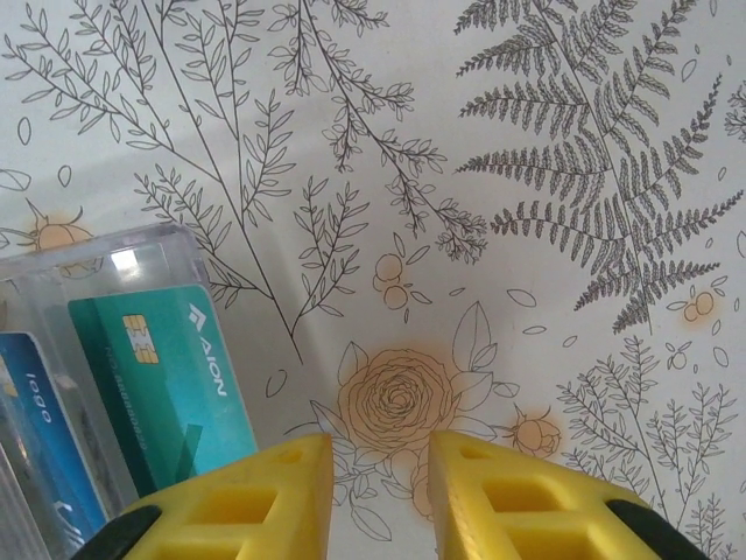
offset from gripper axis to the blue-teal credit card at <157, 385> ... 4.8 cm left; 1.0 cm up
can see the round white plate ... nope
